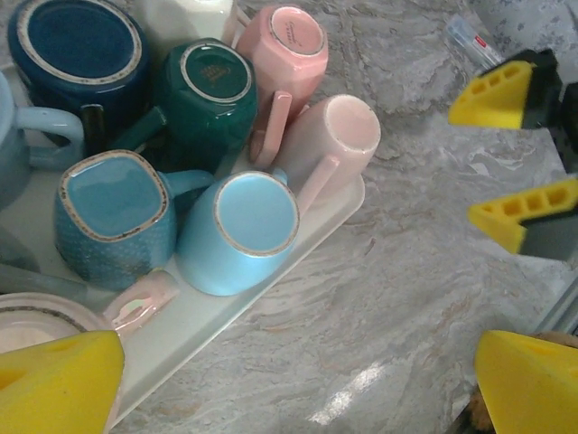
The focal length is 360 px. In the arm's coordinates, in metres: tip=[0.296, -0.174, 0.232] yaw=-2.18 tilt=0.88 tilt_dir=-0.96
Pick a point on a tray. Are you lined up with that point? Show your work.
Tray: at (190, 323)
Where the gripper would land if lowered straight down: (194, 352)
Error right in the image ≈ -0.005 m
Error up in the image ≈ 0.022 m
Image right, in the arm's axes = (cos(yaw), sin(yaw)) = (cos(-2.18), sin(-2.18)) = (-0.572, -0.820)
Image up, in the arm's axes = (-sin(yaw), cos(yaw)) = (0.820, -0.572)
Move = error right × image right + error up × image up = -0.005 × (-0.572, -0.820) + 0.022 × (0.820, -0.572) = (0.021, -0.008) m
Target = tip + move = (0.296, -0.174) + (0.021, -0.008) = (0.317, -0.182) m
Distance to move = √(0.021² + (-0.008)²) = 0.022 m
Lined up (within 0.02 m)? 0.022 ≥ 0.02, so no
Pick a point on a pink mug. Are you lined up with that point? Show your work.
Pink mug: at (328, 146)
Where the gripper would land if lowered straight down: (194, 352)
Error right in the image ≈ 0.074 m
Error up in the image ≈ 0.148 m
Image right, in the arm's axes = (cos(yaw), sin(yaw)) = (cos(-2.18), sin(-2.18)) = (-0.572, -0.820)
Image up, in the arm's axes = (-sin(yaw), cos(yaw)) = (0.820, -0.572)
Move = error right × image right + error up × image up = 0.074 × (-0.572, -0.820) + 0.148 × (0.820, -0.572) = (0.079, -0.145) m
Target = tip + move = (0.296, -0.174) + (0.079, -0.145) = (0.375, -0.319) m
Distance to move = √(0.079² + (-0.145)²) = 0.165 m
Lined up (within 0.02 m)? 0.165 ≥ 0.02, so no
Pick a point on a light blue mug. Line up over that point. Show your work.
Light blue mug: at (237, 237)
Where the gripper would land if lowered straight down: (194, 352)
Error right in the image ≈ 0.006 m
Error up in the image ≈ 0.065 m
Image right, in the arm's axes = (cos(yaw), sin(yaw)) = (cos(-2.18), sin(-2.18)) = (-0.572, -0.820)
Image up, in the arm's axes = (-sin(yaw), cos(yaw)) = (0.820, -0.572)
Move = error right × image right + error up × image up = 0.006 × (-0.572, -0.820) + 0.065 × (0.820, -0.572) = (0.050, -0.042) m
Target = tip + move = (0.296, -0.174) + (0.050, -0.042) = (0.346, -0.216) m
Distance to move = √(0.050² + (-0.042)²) = 0.065 m
Lined up already (within 0.02 m)? 0.065 ≥ 0.02, so no
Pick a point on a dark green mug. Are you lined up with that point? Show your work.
Dark green mug: at (205, 86)
Where the gripper would land if lowered straight down: (194, 352)
Error right in the image ≈ -0.024 m (measured in the arm's xy plane; from this camera angle, the point appears right of the landing spot)
Error up in the image ≈ 0.159 m
Image right, in the arm's axes = (cos(yaw), sin(yaw)) = (cos(-2.18), sin(-2.18)) = (-0.572, -0.820)
Image up, in the arm's axes = (-sin(yaw), cos(yaw)) = (0.820, -0.572)
Move = error right × image right + error up × image up = -0.024 × (-0.572, -0.820) + 0.159 × (0.820, -0.572) = (0.144, -0.071) m
Target = tip + move = (0.296, -0.174) + (0.144, -0.071) = (0.440, -0.245) m
Distance to move = √(0.144² + (-0.071)²) = 0.161 m
Lined up (within 0.02 m)? 0.161 ≥ 0.02, so no
